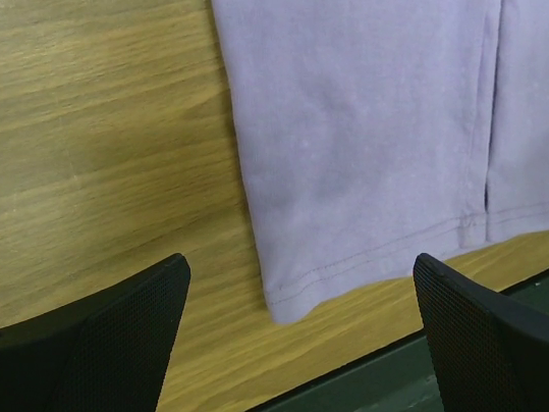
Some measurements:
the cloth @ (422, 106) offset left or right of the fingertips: right by 6.2 cm
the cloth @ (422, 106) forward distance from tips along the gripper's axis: 9.4 cm
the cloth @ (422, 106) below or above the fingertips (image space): above
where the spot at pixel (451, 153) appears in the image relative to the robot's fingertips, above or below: above
